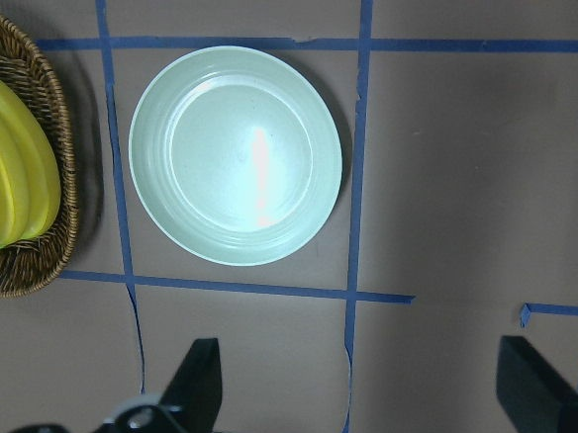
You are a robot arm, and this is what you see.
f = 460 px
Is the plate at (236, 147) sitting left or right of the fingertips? left
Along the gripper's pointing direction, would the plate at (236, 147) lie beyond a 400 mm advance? No
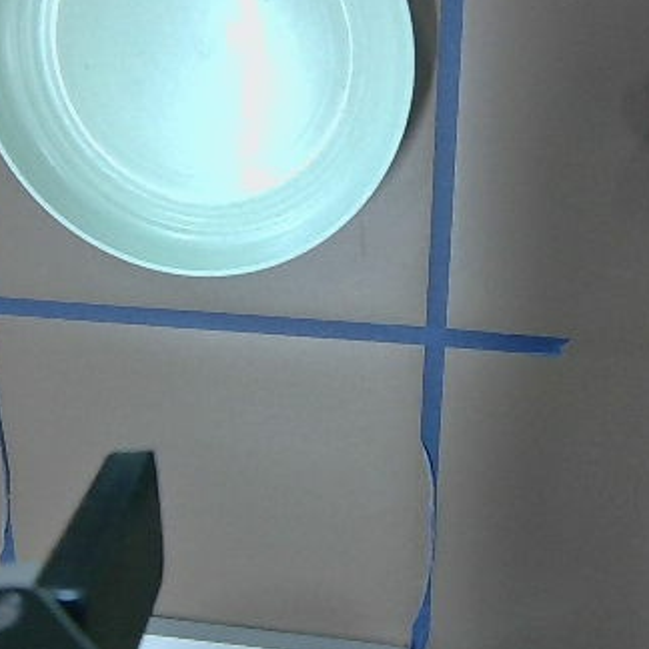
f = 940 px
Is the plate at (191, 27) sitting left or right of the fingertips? left
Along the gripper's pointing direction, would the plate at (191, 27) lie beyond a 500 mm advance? No
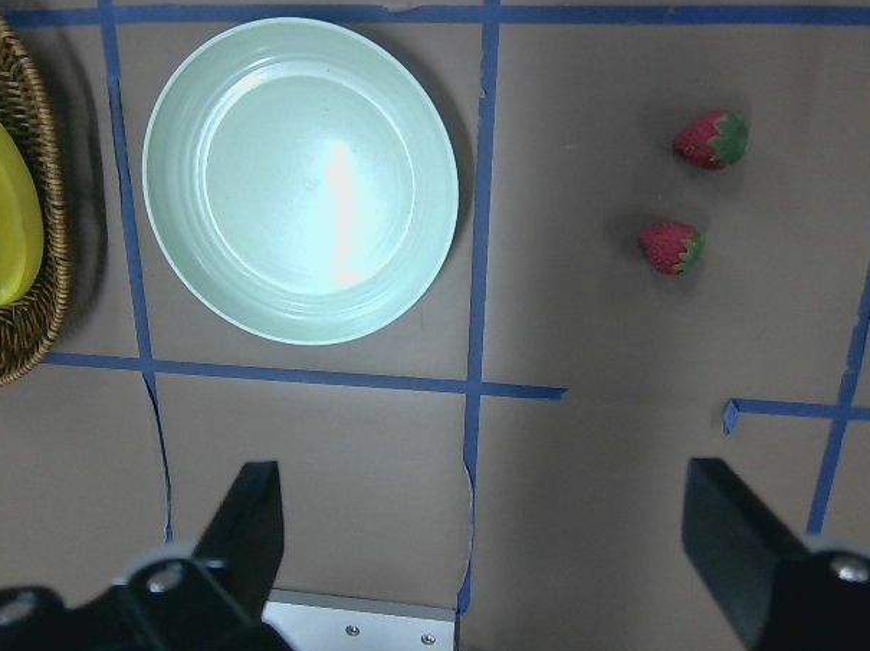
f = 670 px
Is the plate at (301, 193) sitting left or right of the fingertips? left
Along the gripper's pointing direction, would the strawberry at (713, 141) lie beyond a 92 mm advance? Yes
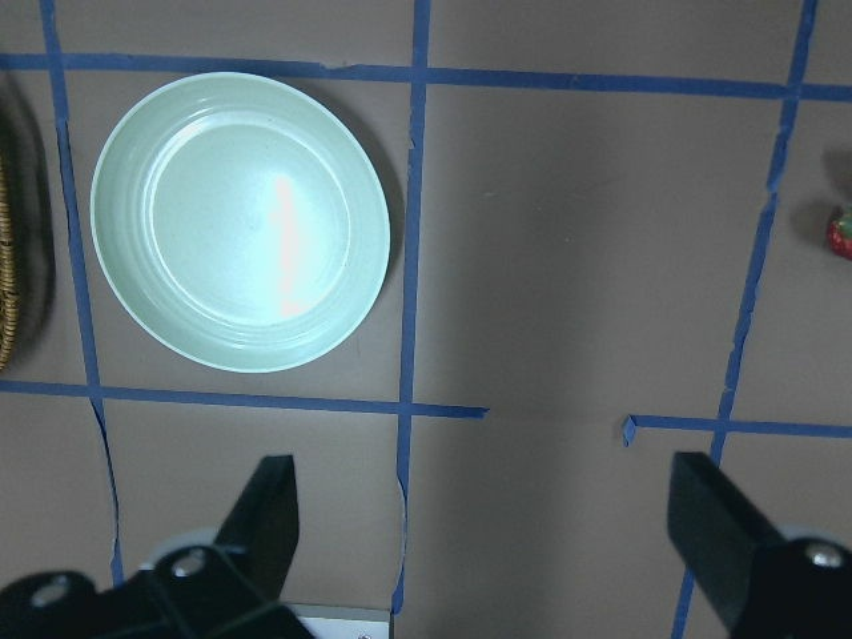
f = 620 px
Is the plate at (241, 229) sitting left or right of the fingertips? left
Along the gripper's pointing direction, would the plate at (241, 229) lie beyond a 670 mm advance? No
